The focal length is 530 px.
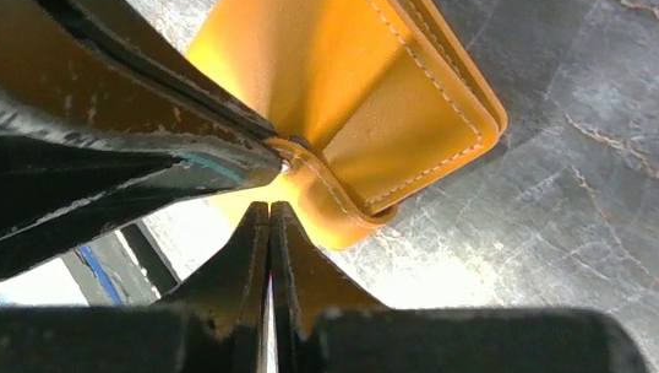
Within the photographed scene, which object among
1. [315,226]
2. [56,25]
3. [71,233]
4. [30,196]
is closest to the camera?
[56,25]

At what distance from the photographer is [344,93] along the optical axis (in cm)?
12.7

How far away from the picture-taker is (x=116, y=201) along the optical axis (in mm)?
124

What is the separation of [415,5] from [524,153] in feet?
0.137

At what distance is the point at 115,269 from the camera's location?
0.325 metres

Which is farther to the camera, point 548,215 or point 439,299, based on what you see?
point 439,299

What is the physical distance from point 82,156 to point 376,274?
0.102 m

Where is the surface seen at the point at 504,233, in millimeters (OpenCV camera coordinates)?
(42, 11, 136)

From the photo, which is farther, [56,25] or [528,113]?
[528,113]

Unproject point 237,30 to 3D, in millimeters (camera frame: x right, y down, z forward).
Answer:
(-26, -43, 142)

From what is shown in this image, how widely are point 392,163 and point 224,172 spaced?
0.041m

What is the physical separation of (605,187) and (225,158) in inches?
3.20

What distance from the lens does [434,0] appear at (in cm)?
12.2

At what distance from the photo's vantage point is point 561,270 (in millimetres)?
130

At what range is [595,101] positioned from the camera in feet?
0.361

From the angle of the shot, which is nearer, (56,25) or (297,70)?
(56,25)

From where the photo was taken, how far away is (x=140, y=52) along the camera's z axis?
0.306 ft

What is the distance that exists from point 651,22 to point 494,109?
3.3 centimetres

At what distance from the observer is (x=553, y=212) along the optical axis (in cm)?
12.6

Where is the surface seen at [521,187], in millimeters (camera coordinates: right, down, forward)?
(44, 0, 128)

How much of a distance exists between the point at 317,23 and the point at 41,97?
0.075 meters

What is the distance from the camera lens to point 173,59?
10.5cm

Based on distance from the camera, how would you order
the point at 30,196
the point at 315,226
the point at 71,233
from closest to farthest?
1. the point at 30,196
2. the point at 71,233
3. the point at 315,226
